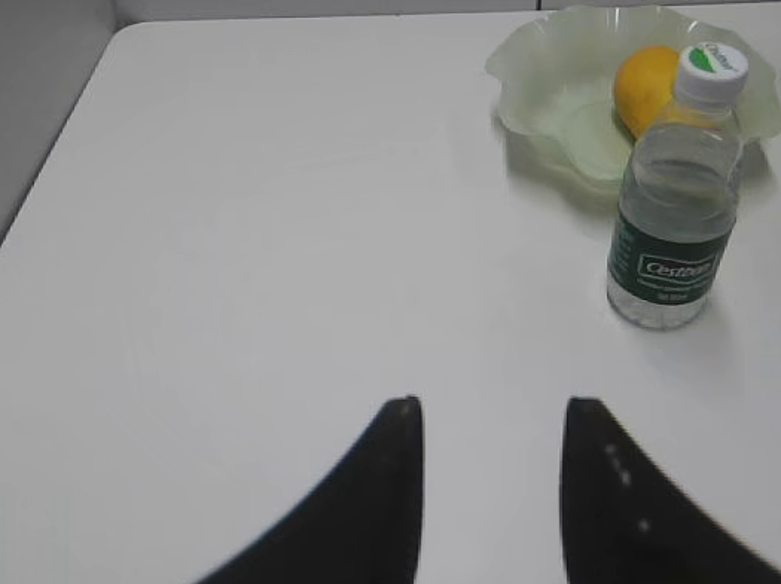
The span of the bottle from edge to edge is 57 mm.
